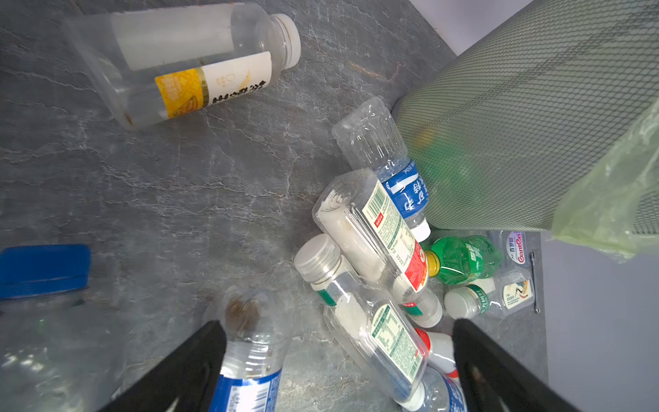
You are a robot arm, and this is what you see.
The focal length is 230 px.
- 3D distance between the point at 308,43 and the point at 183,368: 30 centimeters
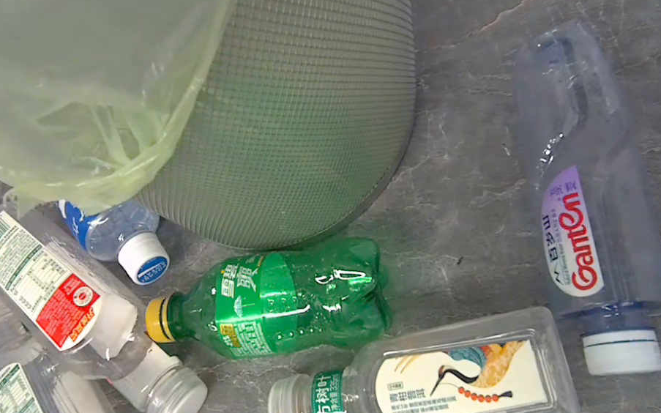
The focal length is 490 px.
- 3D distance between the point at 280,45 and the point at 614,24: 26 centimeters
